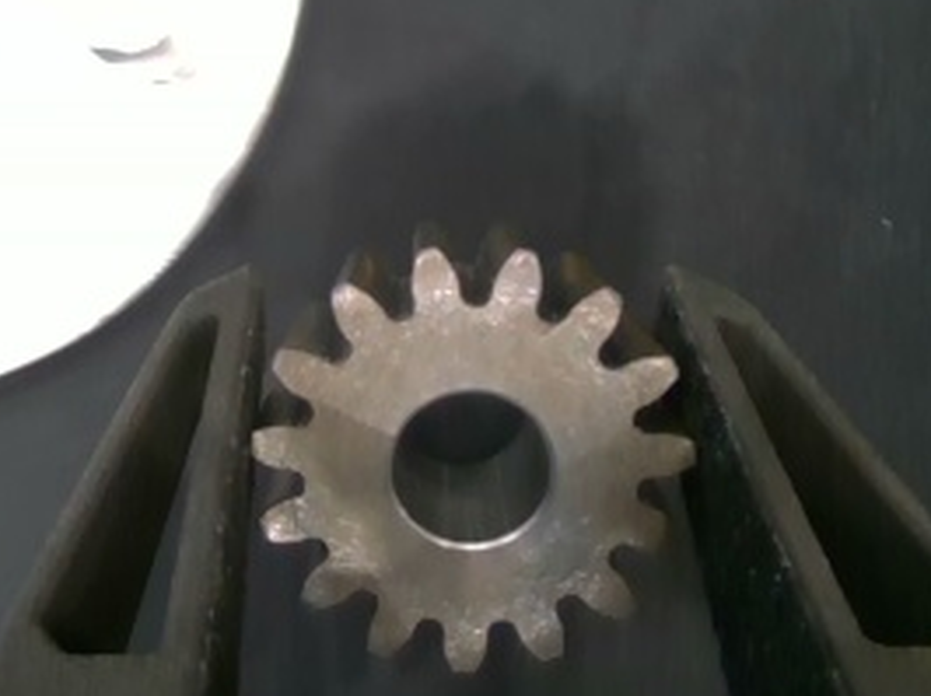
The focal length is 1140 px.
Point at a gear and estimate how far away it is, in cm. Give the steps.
Location: (449, 498)
Edges: (428, 618), (524, 250)
Apparent span = sqrt((524 - 428)^2 + (618 - 250)^2) = 380 px
Real span: about 3.6 cm
Depth = focal length * real span / apparent span = 1140 * 3.6 / 380 = 10.8 cm
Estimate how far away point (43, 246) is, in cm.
16.0
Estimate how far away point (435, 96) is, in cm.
15.8
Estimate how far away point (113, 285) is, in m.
0.160
